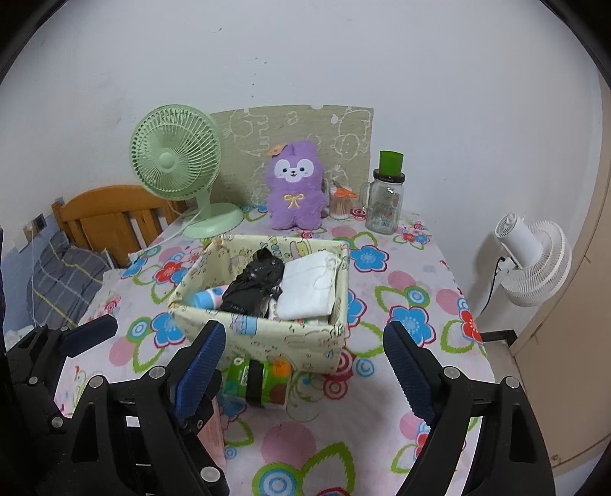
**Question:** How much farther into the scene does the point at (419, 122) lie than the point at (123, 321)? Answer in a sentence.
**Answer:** The difference in camera distance, the point at (419, 122) minus the point at (123, 321), is 5.9 in.

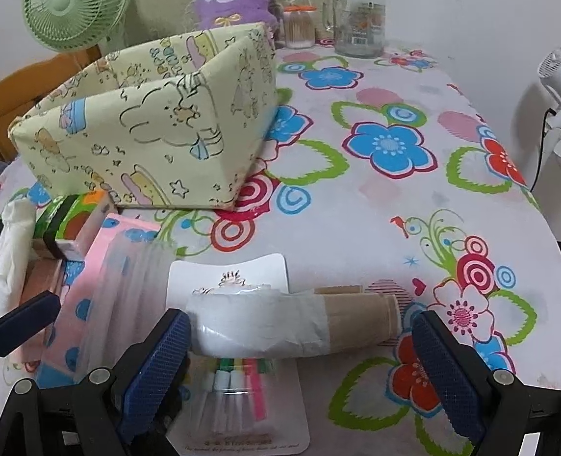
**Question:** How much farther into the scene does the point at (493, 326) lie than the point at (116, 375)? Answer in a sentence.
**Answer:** The difference in camera distance, the point at (493, 326) minus the point at (116, 375), is 2.2 in.

